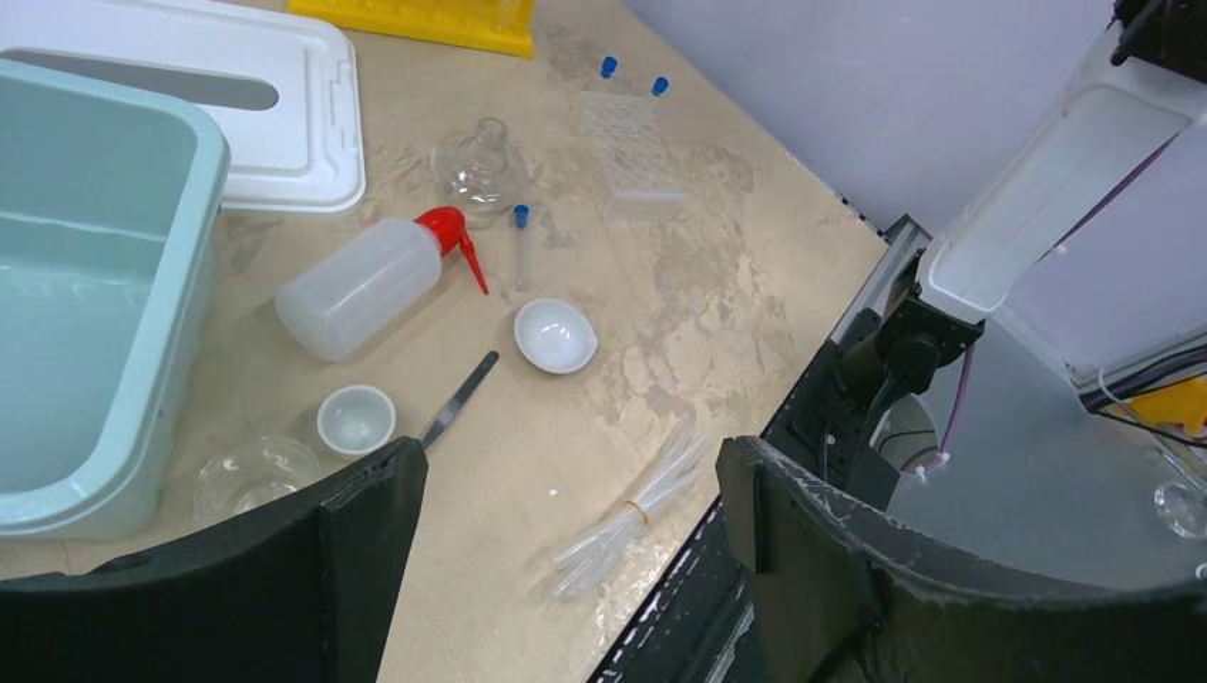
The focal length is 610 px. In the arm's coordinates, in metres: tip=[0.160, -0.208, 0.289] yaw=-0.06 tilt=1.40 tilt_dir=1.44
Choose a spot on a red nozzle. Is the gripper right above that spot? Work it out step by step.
Red nozzle: pixel (441, 219)
Going straight down, the gripper lands at: (438, 615)
Error right in the picture ≈ -0.041 m
Error up in the picture ≈ 0.265 m
Picture right, in the arm's axes = (cos(yaw), sin(yaw)) = (cos(-0.06), sin(-0.06)) = (0.998, -0.060)
Picture up, in the arm's axes = (-sin(yaw), cos(yaw)) = (0.060, 0.998)
Move = error right × picture right + error up × picture up = -0.041 × (0.998, -0.060) + 0.265 × (0.060, 0.998) = (-0.025, 0.267) m
Goal = tip + move = (0.160, -0.208) + (-0.025, 0.267) = (0.135, 0.059) m
Length of the move = √((-0.025)² + 0.267²) = 0.268 m
Lined up (within 0.02 m)? 0.268 ≥ 0.02, so no
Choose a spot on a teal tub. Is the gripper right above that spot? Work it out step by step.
Teal tub: pixel (114, 157)
Going straight down, the gripper lands at: (438, 615)
Error right in the picture ≈ -0.210 m
Error up in the picture ≈ 0.197 m
Picture right, in the arm's axes = (cos(yaw), sin(yaw)) = (cos(-0.06), sin(-0.06)) = (0.998, -0.060)
Picture up, in the arm's axes = (-sin(yaw), cos(yaw)) = (0.060, 0.998)
Move = error right × picture right + error up × picture up = -0.210 × (0.998, -0.060) + 0.197 × (0.060, 0.998) = (-0.198, 0.209) m
Goal = tip + move = (0.160, -0.208) + (-0.198, 0.209) = (-0.038, 0.001) m
Length of the move = √((-0.198)² + 0.209²) = 0.288 m
Lined up (within 0.02 m)? 0.288 ≥ 0.02, so no
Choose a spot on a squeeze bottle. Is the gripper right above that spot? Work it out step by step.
Squeeze bottle: pixel (338, 305)
Going straight down, the gripper lands at: (438, 615)
Error right in the picture ≈ -0.093 m
Error up in the picture ≈ 0.171 m
Picture right, in the arm's axes = (cos(yaw), sin(yaw)) = (cos(-0.06), sin(-0.06)) = (0.998, -0.060)
Picture up, in the arm's axes = (-sin(yaw), cos(yaw)) = (0.060, 0.998)
Move = error right × picture right + error up × picture up = -0.093 × (0.998, -0.060) + 0.171 × (0.060, 0.998) = (-0.083, 0.176) m
Goal = tip + move = (0.160, -0.208) + (-0.083, 0.176) = (0.077, -0.032) m
Length of the move = √((-0.083)² + 0.176²) = 0.195 m
Lined up (within 0.02 m)? 0.195 ≥ 0.02, so no
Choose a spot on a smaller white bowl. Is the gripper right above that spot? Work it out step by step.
Smaller white bowl: pixel (555, 335)
Going straight down, the gripper lands at: (438, 615)
Error right in the picture ≈ 0.060 m
Error up in the picture ≈ 0.205 m
Picture right, in the arm's axes = (cos(yaw), sin(yaw)) = (cos(-0.06), sin(-0.06)) = (0.998, -0.060)
Picture up, in the arm's axes = (-sin(yaw), cos(yaw)) = (0.060, 0.998)
Move = error right × picture right + error up × picture up = 0.060 × (0.998, -0.060) + 0.205 × (0.060, 0.998) = (0.072, 0.201) m
Goal = tip + move = (0.160, -0.208) + (0.072, 0.201) = (0.232, -0.007) m
Length of the move = √(0.072² + 0.201²) = 0.214 m
Lined up (within 0.02 m)? 0.214 ≥ 0.02, so no
